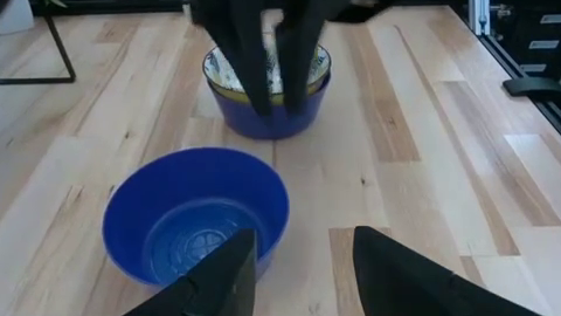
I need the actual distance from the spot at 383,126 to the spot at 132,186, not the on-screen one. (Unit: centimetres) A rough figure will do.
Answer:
24 cm
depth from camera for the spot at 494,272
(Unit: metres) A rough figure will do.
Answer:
0.25 m
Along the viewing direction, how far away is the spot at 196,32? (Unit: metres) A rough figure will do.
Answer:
0.56 m
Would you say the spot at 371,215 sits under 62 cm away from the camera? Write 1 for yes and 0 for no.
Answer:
1
